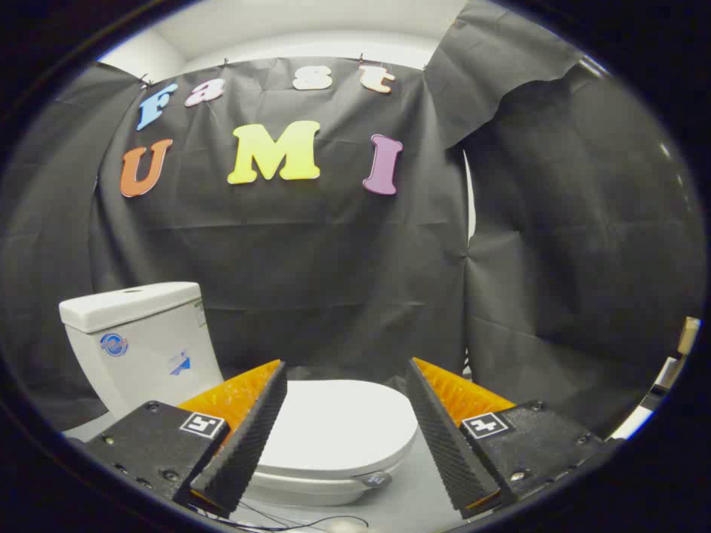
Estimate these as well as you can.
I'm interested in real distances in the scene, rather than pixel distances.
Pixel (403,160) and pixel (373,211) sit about 13.1 in from each other.
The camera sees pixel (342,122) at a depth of 36.8 in.
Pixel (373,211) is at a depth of 41.0 in.
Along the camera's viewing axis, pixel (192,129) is 30.8 in out.
